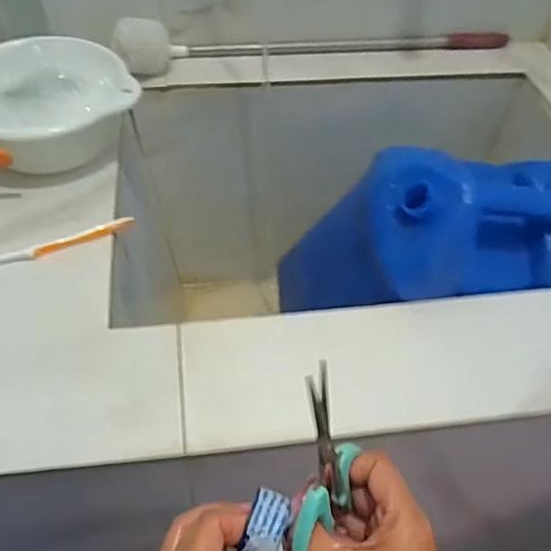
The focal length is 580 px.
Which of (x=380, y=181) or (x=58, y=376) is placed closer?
(x=58, y=376)

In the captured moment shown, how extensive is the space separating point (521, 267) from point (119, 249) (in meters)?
0.434

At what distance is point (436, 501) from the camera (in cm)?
60.2

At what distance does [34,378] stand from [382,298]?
34.7 cm

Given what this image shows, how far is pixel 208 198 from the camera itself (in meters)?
1.009

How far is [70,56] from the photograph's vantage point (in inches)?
27.56

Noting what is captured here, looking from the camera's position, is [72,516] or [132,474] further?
[72,516]

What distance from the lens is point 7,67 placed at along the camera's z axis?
26.89 inches

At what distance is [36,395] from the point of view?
1.691 feet

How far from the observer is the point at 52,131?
0.620m

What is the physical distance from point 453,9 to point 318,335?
0.609 metres

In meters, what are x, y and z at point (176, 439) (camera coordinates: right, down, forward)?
(-0.081, 0.135, 0.474)

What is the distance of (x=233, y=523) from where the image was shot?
0.297 m

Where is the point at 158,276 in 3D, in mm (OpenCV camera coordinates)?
(-217, 3, 1061)

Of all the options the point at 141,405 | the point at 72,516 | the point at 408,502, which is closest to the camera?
the point at 408,502

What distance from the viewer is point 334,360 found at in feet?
1.775

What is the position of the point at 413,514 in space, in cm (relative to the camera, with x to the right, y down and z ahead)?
(7.0, 12.2, 29.3)

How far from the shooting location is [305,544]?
28.7cm

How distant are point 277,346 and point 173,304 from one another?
23.04 inches

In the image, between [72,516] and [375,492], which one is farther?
[72,516]

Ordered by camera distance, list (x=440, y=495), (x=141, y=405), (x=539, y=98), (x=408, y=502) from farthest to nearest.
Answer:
(x=539, y=98), (x=440, y=495), (x=141, y=405), (x=408, y=502)

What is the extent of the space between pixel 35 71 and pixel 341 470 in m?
0.600

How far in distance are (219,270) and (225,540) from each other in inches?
32.30
